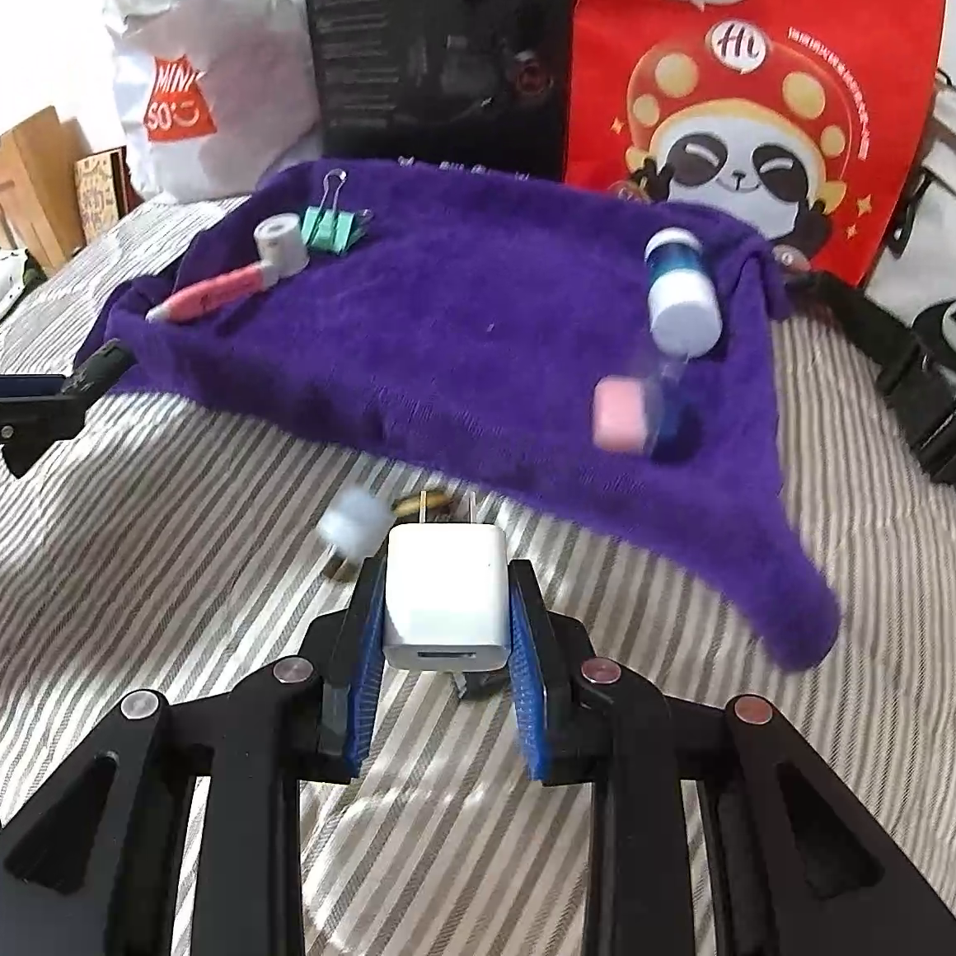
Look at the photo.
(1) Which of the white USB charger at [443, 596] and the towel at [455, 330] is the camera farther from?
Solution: The towel
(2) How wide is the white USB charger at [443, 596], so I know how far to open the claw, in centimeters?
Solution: 2.6 centimeters
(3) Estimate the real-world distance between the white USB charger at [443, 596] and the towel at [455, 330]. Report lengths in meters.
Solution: 0.174 meters
